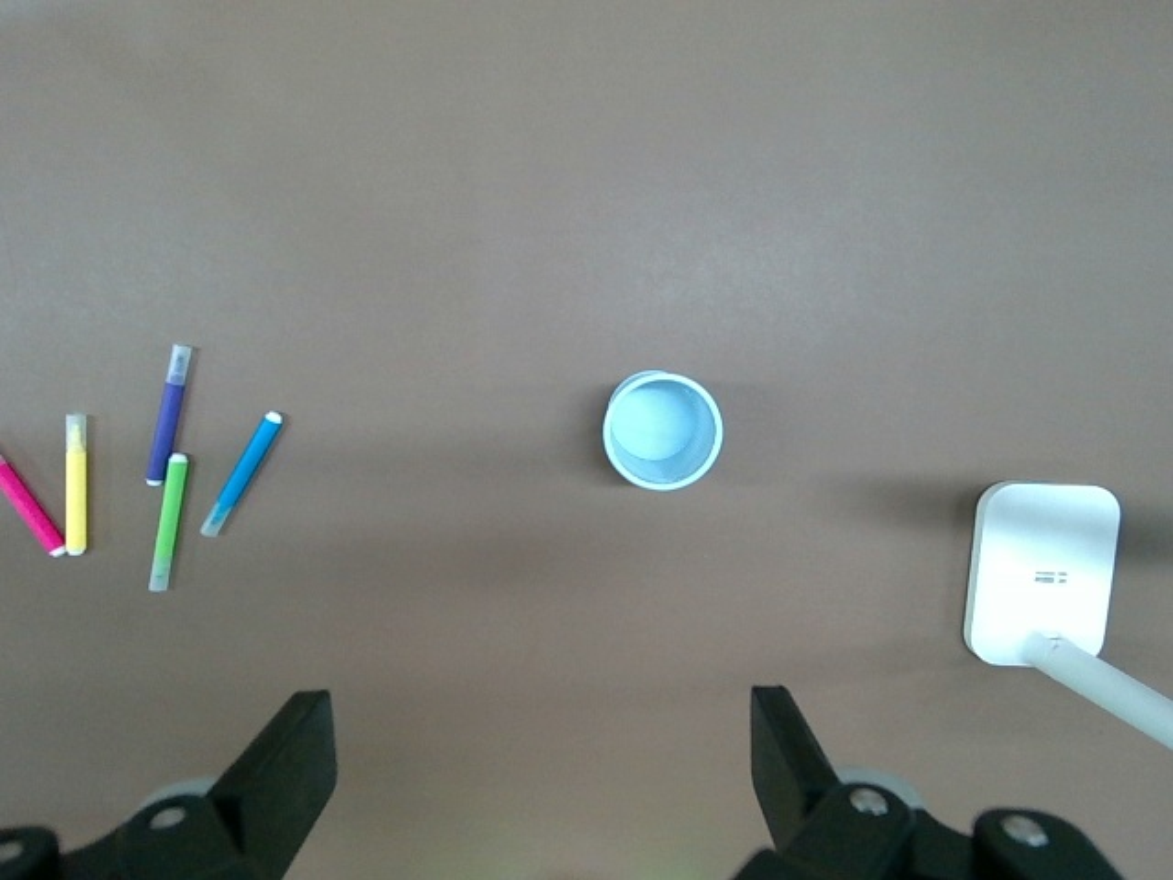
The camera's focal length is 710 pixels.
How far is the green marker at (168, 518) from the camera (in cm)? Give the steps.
True span ≈ 13.6 cm
Edges: (156, 592), (179, 452)
Span in pixels = sqrt((179 - 156)^2 + (592 - 452)^2) = 142 px
Distance from the camera = focal length * true span / span in pixels = 710 * 13.6 / 142 = 68.0 cm
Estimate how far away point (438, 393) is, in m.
0.64
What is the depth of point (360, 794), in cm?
69.2
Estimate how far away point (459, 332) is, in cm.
63.2
